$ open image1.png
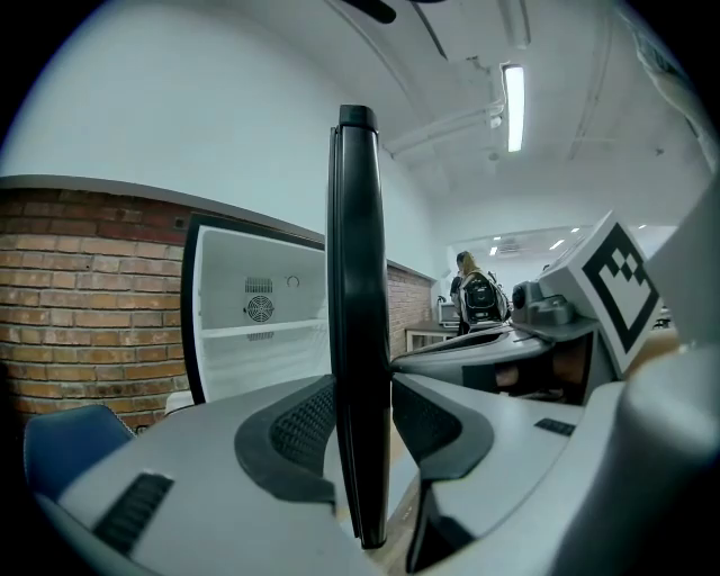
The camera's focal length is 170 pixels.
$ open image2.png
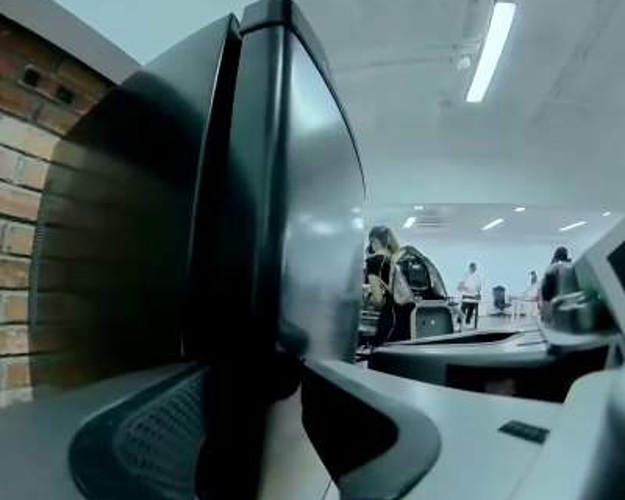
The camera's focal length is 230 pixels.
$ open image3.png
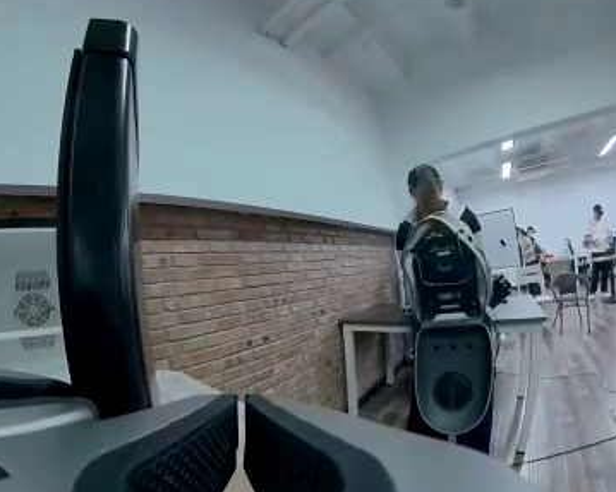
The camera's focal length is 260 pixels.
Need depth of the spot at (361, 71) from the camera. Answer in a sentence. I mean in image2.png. It's about 1.79 m away.
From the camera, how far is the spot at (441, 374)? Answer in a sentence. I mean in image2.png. Its depth is about 0.11 m.
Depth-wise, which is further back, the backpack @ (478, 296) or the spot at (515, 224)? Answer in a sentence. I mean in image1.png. I'd go with the spot at (515, 224).
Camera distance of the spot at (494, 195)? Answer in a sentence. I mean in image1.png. It's 2.21 m away.
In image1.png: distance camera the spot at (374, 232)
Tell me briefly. Maybe 0.11 m.
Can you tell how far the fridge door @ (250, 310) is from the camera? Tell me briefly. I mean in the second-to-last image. About 0.09 m.
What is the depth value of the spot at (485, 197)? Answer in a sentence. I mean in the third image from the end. The camera is 2.32 m from the spot at (485, 197).
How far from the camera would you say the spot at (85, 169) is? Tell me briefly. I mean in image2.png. 0.12 m.
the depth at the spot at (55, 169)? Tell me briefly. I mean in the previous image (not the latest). Roughly 0.15 m from the viewpoint.
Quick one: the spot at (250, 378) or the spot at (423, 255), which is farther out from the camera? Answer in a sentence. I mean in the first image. The spot at (423, 255) is the farther one.
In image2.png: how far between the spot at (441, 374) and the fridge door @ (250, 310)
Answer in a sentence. I'd say 0.10 m.
